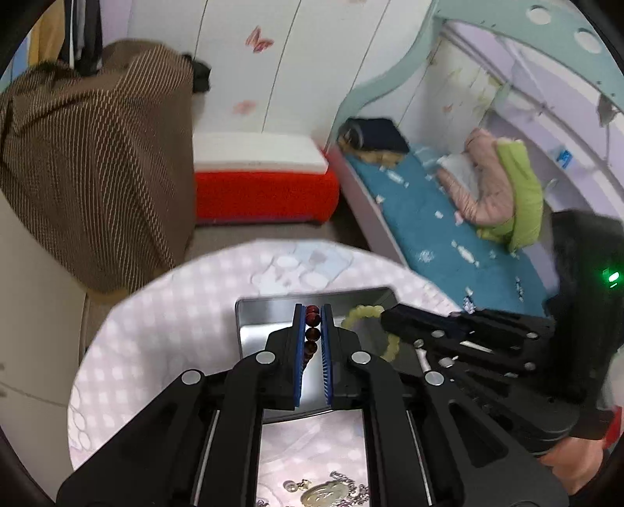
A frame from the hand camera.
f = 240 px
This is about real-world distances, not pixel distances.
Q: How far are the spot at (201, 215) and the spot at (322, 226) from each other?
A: 66.3 cm
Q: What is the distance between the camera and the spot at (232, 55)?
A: 74.5 cm
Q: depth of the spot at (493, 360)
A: 8.6 cm
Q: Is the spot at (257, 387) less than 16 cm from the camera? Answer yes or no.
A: yes
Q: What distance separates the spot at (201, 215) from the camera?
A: 101.0 cm
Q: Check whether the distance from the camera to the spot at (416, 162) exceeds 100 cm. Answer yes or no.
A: yes
